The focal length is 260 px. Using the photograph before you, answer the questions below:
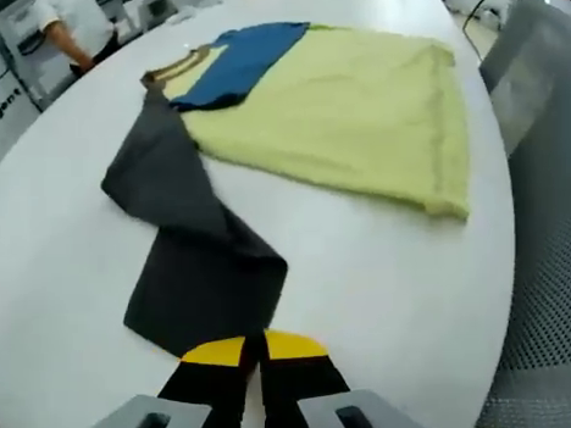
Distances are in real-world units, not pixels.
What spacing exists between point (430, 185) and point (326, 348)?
0.383 feet

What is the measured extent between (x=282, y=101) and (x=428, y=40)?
0.302 meters

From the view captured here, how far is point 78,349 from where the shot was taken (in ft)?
0.395

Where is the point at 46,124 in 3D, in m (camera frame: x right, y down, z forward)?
(-0.630, -0.249, 0.444)

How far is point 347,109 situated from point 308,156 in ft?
0.226

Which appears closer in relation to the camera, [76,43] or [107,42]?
[76,43]

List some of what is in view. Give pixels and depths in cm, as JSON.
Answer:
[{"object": "white table", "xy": [62, 240], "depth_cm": 18.2}, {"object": "long grey sleeve", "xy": [190, 253], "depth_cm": 15.2}, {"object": "yellow shirt", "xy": [343, 106], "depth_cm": 21.3}]

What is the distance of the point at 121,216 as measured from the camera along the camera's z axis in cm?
18.5

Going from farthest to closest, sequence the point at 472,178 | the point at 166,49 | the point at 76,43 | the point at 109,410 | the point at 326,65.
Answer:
the point at 76,43, the point at 166,49, the point at 326,65, the point at 472,178, the point at 109,410

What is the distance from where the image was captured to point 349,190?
6.43 inches

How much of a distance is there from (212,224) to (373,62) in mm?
265

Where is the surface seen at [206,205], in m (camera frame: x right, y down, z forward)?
(-0.050, -0.006, 0.160)

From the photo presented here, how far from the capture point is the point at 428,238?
0.447ft

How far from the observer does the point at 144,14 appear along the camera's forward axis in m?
1.212

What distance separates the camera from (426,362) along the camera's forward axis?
0.100 metres

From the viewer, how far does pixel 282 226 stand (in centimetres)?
15.7

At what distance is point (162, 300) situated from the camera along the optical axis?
0.440 feet

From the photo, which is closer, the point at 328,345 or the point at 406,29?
the point at 328,345
